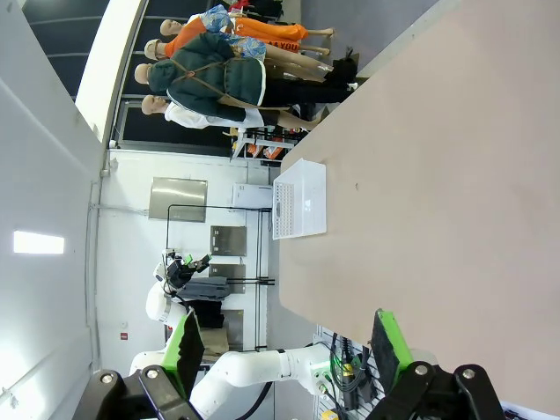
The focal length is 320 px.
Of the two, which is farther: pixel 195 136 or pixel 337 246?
pixel 195 136

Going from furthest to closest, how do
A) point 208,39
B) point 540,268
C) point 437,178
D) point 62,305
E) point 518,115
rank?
point 62,305
point 208,39
point 437,178
point 518,115
point 540,268

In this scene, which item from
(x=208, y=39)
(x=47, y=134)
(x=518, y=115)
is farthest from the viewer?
(x=47, y=134)

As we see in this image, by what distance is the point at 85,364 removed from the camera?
3.044 m

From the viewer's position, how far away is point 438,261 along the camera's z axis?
18.01 inches

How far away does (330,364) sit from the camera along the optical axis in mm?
983

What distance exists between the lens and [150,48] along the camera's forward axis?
2.035 metres

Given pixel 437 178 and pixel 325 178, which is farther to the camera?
pixel 325 178

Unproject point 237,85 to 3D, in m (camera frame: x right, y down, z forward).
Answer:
(-0.275, -0.804, 1.953)

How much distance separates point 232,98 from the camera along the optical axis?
6.638 ft

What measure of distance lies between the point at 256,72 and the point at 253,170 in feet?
8.208

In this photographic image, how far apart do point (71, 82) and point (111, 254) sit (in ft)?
7.751

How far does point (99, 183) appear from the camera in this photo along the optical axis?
3762 mm

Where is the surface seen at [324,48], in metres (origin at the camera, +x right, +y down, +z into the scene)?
(0.424, -1.552, 2.791)

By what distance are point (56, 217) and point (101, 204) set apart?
133.1 cm

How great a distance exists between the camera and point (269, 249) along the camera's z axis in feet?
14.103

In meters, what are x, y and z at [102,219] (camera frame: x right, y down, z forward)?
(-2.338, 0.111, 3.770)

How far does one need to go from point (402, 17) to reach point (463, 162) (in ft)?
6.057

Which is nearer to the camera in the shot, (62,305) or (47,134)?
(47,134)

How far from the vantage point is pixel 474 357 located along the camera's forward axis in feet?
1.169

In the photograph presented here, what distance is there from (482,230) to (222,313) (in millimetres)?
4064

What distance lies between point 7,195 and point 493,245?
2454 mm

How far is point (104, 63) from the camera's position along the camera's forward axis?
3611 millimetres
